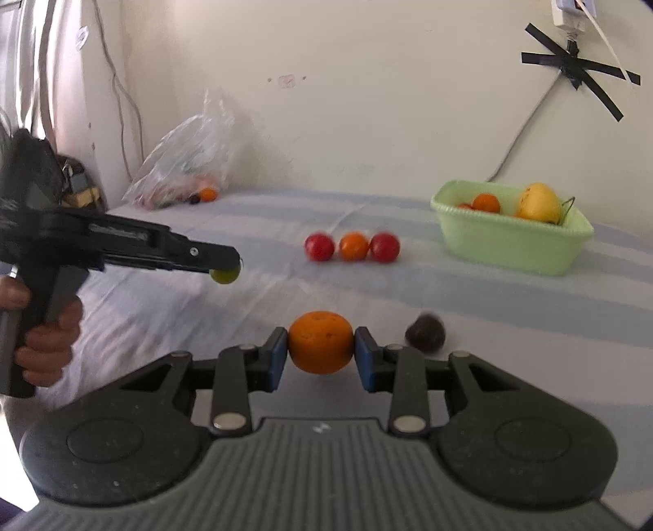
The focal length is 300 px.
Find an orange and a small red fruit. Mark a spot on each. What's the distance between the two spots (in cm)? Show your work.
Orange: pixel (320, 338), depth ~ 12.7 cm
Small red fruit: pixel (318, 246), depth ~ 29.1 cm
Gap across the image ~ 4.9 cm
Depth gap = 29.1 - 12.7 = 16.4 cm
Distance = sqrt(gap across the image**2 + depth gap**2) = sqrt(4.9**2 + 16.4**2) = 17.1 cm
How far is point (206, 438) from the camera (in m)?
0.05
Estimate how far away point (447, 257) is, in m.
0.28
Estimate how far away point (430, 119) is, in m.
0.42
